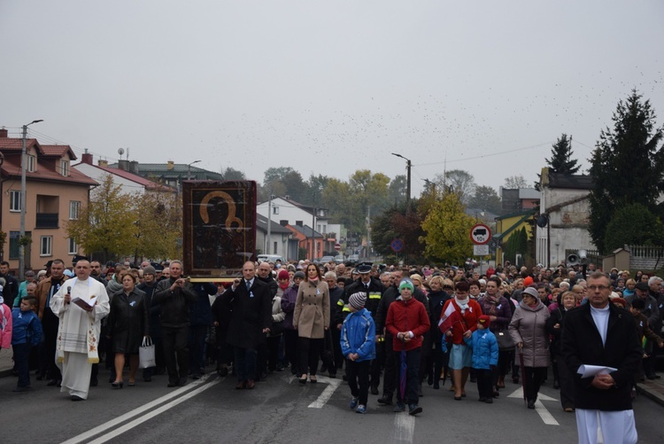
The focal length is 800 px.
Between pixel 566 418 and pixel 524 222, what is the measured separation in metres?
69.4

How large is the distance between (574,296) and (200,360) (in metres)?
6.06

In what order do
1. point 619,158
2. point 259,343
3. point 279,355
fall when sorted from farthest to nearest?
point 619,158 > point 279,355 > point 259,343

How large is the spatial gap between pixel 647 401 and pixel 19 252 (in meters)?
39.8

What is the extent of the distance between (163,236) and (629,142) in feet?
93.1

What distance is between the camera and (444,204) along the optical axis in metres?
31.8

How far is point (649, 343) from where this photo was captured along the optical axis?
14031 millimetres

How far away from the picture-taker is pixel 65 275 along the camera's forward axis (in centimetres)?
1291

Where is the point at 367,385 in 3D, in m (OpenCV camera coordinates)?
(0.47, 2.14, 10.47)

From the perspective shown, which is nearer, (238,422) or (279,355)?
(238,422)

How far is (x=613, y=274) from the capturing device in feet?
80.3

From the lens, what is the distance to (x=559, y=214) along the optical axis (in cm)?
5934

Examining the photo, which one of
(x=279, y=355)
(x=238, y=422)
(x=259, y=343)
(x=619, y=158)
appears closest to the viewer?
(x=238, y=422)

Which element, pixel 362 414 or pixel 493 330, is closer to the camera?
pixel 362 414

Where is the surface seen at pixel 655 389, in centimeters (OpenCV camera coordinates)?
(537, 278, 1322)

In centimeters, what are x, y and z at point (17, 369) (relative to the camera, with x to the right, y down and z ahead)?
(-495, 231, 1253)

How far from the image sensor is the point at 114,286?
13.1 metres

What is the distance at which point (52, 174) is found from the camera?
53.7 m

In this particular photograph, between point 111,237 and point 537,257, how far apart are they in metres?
35.6

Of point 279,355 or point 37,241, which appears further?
point 37,241

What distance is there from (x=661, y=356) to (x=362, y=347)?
308 inches

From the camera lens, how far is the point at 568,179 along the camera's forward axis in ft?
214

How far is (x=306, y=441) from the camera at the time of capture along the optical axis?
8.48 meters
